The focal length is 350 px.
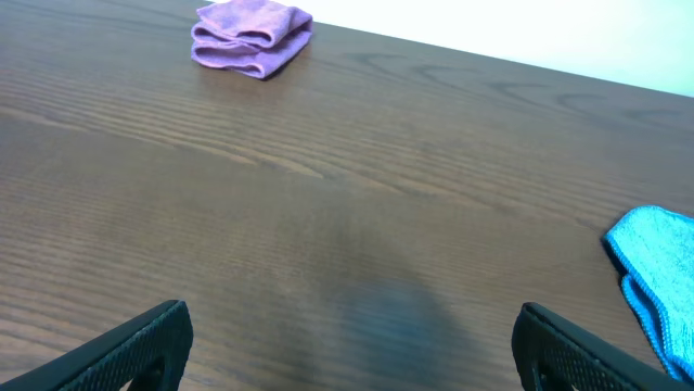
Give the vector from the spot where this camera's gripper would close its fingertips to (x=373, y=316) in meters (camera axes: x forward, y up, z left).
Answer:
(0.144, -0.048, -0.017)

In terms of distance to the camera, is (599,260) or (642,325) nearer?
(642,325)

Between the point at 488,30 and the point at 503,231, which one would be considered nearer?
the point at 503,231

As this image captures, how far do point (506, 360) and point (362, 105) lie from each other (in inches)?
11.62

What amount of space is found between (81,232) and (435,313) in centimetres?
25.8

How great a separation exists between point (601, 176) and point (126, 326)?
1.484ft

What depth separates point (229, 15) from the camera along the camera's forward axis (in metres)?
0.441

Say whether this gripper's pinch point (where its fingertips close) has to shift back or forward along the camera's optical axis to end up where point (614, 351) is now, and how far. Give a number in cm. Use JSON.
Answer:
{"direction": "back", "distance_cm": 2.8}

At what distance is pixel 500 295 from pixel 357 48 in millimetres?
401

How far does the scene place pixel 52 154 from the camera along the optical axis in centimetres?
29.6

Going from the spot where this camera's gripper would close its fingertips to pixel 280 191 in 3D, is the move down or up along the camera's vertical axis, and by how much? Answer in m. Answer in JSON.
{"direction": "up", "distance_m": 0.037}

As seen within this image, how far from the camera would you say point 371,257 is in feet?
0.887

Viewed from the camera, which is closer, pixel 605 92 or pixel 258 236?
pixel 258 236

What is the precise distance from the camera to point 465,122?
422mm

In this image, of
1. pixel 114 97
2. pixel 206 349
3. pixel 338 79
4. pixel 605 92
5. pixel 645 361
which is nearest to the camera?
pixel 206 349

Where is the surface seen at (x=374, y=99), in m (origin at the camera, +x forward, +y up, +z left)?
(0.427, 0.117, -0.030)

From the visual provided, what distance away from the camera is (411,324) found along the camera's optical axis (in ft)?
0.782

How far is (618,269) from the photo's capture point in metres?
0.297

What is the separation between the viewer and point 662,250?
0.978ft

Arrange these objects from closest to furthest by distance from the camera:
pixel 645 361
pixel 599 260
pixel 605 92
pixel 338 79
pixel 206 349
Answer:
1. pixel 206 349
2. pixel 645 361
3. pixel 599 260
4. pixel 338 79
5. pixel 605 92

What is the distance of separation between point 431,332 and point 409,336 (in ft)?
0.051

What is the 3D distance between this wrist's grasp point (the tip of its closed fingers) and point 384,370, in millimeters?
143

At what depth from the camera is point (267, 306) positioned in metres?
0.232

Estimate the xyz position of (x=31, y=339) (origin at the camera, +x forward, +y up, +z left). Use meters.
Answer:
(0.199, -0.082, 0.182)

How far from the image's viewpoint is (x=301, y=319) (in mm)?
230

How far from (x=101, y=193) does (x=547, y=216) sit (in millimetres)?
386

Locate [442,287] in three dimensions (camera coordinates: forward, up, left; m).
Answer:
(0.262, -0.068, -0.069)
